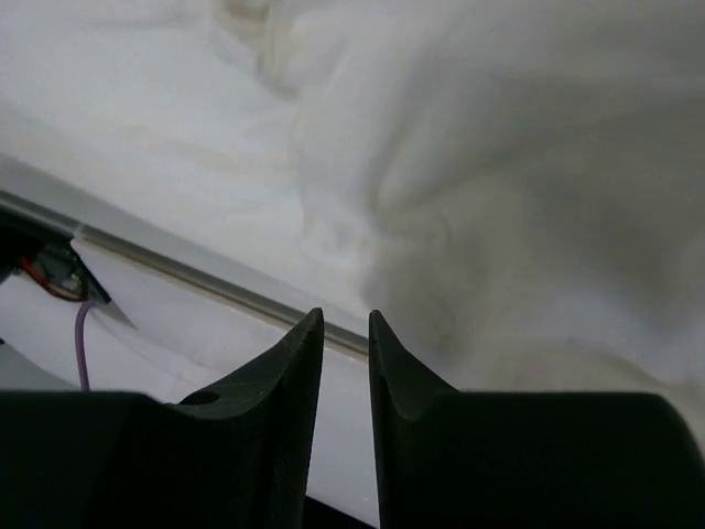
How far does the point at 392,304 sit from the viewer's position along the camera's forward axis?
0.650ft

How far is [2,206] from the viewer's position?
0.295m

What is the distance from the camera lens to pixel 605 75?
0.096 m

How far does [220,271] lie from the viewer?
24.6cm

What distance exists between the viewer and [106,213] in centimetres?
24.8

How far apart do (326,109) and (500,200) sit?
60 mm

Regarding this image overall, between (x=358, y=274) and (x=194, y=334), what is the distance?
186mm

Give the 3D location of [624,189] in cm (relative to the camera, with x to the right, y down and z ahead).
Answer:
(7.0, -1.9, 11.4)

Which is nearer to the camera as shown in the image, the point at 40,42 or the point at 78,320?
the point at 40,42

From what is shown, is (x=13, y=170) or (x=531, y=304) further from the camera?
(x=13, y=170)

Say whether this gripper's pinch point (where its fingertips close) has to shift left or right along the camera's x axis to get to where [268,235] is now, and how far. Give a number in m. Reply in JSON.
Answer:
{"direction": "left", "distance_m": 0.038}

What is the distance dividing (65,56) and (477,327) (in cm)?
19.5

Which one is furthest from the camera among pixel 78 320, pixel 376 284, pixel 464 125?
pixel 78 320

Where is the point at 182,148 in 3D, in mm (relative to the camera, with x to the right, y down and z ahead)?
(-74, -46, 176)

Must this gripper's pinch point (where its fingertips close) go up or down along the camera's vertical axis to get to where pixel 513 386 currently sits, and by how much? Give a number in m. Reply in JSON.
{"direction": "down", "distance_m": 0.042}

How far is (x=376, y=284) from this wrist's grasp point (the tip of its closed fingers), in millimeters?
44

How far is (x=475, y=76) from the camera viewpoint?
0.351ft

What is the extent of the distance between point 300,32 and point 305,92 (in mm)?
18

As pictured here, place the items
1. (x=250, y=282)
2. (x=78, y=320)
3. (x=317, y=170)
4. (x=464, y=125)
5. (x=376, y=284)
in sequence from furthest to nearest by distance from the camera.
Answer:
1. (x=78, y=320)
2. (x=250, y=282)
3. (x=376, y=284)
4. (x=317, y=170)
5. (x=464, y=125)

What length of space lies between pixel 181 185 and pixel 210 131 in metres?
0.045

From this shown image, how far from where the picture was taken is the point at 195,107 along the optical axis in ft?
0.509

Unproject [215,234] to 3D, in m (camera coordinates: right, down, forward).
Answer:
(-0.074, -0.014, 0.218)

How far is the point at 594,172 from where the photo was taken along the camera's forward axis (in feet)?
0.373

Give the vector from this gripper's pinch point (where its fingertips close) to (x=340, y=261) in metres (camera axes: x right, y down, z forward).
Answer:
(-0.004, -0.019, 0.042)

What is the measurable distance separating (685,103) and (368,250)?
112 millimetres

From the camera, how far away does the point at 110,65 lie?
15.6cm

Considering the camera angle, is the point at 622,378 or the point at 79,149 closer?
the point at 622,378
